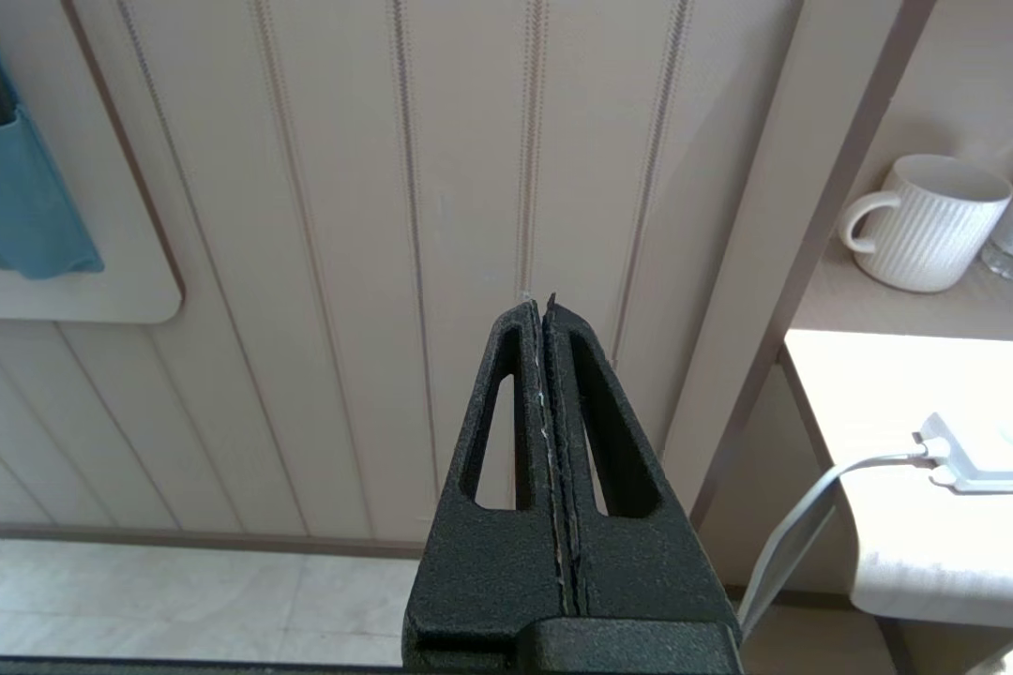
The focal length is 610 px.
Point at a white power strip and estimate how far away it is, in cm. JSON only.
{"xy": [1012, 456], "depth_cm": 40.1}
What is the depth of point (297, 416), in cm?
80.9
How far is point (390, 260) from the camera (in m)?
0.644
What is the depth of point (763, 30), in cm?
48.2
